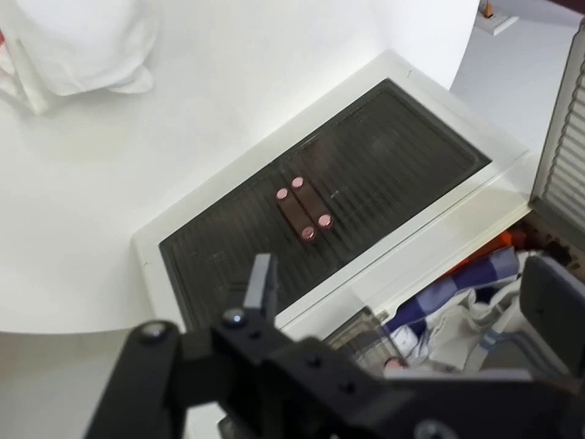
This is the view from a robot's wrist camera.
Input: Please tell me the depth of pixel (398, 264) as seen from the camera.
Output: 45.7cm
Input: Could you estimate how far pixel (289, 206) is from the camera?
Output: 55.8cm
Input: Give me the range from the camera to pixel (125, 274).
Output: 68.4cm
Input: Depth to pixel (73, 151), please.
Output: 52.1cm
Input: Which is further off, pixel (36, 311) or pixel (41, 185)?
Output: pixel (36, 311)
